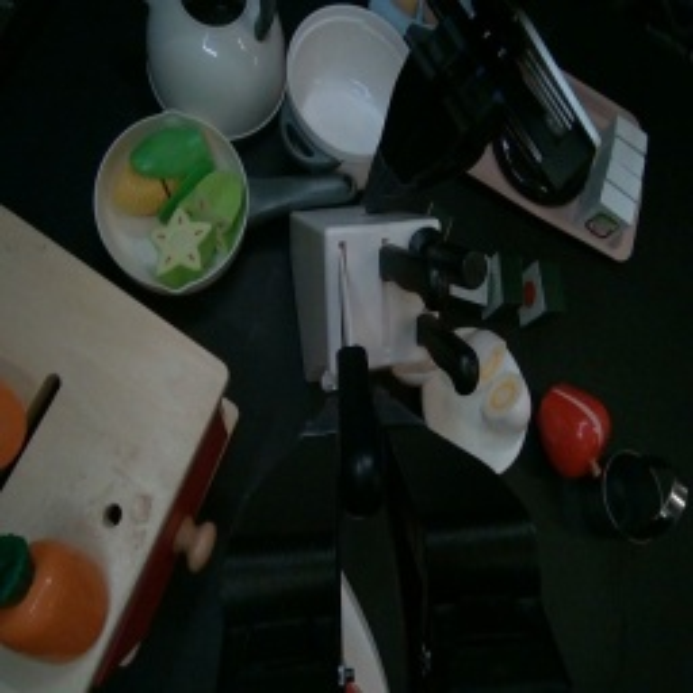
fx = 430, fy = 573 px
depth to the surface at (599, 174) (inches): 16.0
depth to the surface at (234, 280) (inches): 13.6
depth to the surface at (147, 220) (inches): 12.9
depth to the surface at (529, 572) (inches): 2.9
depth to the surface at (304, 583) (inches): 2.8
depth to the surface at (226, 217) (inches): 12.7
